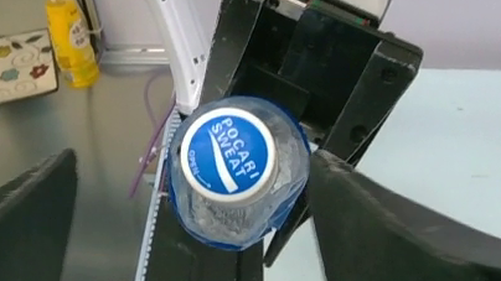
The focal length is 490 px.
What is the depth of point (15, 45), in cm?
100.1
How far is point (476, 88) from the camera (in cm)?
83.1
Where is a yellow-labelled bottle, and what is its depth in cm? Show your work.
Pixel: (68, 29)
Opposite edges: (49, 34), (86, 24)
Size in the image = √((86 - 49)² + (34 - 24)²) = 38 px
Physical size ≈ 6.5 cm
Depth = focal length × physical size / size in the image = 490 × 6.5 / 38 = 83.8 cm
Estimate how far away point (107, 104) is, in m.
0.874
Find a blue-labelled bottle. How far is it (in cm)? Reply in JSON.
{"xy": [238, 154], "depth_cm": 17.6}
